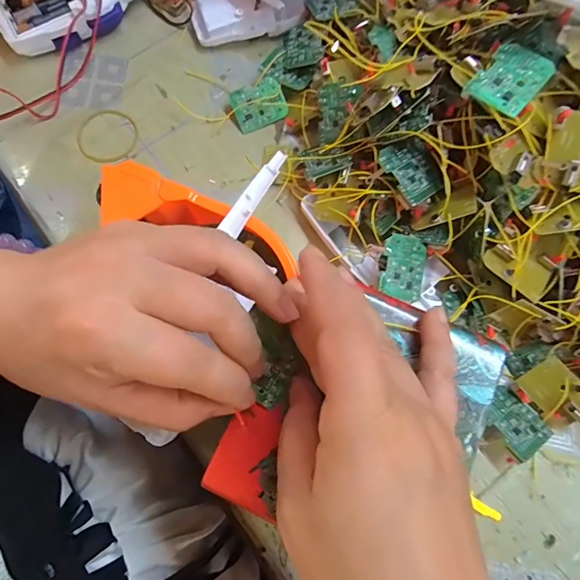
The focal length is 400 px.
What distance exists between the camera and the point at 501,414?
0.260 m

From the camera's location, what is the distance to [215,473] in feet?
0.586

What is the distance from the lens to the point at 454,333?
0.635 feet

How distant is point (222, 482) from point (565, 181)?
0.247m

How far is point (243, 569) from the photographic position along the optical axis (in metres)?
0.337

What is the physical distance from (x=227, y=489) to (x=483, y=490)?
178 millimetres

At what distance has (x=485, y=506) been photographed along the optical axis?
10.03 inches

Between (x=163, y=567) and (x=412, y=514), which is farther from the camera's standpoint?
(x=163, y=567)

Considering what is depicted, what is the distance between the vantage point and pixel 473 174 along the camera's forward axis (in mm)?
262

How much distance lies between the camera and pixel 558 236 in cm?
26.1

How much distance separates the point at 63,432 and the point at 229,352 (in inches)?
8.28

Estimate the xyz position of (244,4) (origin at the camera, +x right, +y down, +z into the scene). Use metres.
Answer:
(-0.038, -0.236, 0.331)

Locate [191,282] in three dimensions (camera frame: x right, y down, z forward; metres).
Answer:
(-0.036, -0.003, 0.145)

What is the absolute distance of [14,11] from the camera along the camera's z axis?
13.16 inches

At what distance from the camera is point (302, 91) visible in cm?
32.5

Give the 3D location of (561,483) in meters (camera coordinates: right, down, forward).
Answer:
(0.176, 0.125, 0.259)

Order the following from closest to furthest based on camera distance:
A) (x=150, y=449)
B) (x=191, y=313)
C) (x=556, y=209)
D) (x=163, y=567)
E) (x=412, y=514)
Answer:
(x=412, y=514) < (x=191, y=313) < (x=556, y=209) < (x=163, y=567) < (x=150, y=449)

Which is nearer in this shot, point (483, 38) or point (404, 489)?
point (404, 489)

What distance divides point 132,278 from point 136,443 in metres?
0.218

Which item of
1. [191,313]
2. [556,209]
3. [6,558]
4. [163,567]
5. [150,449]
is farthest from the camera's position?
[150,449]

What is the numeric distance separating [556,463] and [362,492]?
221 millimetres

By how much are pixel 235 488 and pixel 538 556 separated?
0.683ft

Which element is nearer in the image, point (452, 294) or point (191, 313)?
point (191, 313)
